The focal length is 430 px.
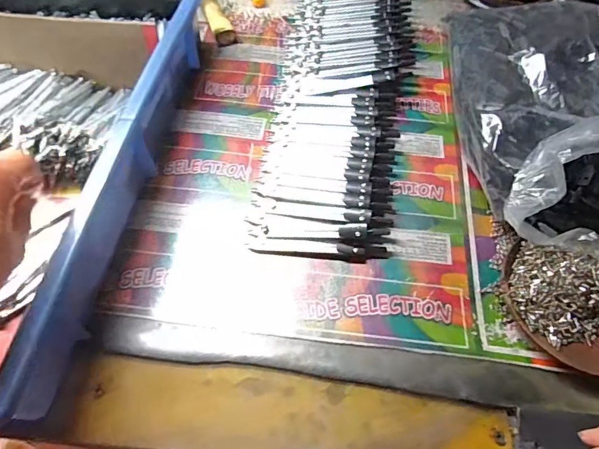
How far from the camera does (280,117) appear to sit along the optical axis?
0.42 meters

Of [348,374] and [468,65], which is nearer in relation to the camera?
[348,374]

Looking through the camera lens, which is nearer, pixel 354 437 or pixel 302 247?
pixel 354 437

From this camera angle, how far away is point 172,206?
0.38 metres

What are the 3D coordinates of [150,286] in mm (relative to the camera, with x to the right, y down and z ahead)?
(-118, 49, 343)

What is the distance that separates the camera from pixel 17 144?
1.178ft

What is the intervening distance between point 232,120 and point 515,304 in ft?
1.00

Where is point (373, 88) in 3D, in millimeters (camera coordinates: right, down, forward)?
(75, -139, 429)

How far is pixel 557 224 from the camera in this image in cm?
34.1

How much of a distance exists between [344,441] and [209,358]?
10.7 cm

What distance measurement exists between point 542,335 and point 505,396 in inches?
2.06

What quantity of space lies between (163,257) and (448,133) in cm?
29.8

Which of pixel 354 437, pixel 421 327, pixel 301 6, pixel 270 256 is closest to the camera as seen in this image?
pixel 354 437

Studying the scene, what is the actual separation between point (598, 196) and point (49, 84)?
0.50 meters

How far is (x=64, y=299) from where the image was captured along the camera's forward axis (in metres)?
0.27

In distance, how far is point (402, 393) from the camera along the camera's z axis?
30.1 centimetres

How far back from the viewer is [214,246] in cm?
36.2

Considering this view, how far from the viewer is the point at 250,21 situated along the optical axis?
0.52 metres

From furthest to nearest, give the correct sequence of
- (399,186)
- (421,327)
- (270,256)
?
(399,186) → (270,256) → (421,327)

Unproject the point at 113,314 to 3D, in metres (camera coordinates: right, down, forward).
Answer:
(-0.139, 0.067, 0.326)

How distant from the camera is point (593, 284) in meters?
0.32

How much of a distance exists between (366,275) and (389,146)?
129mm

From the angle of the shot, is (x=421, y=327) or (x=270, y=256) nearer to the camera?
(x=421, y=327)
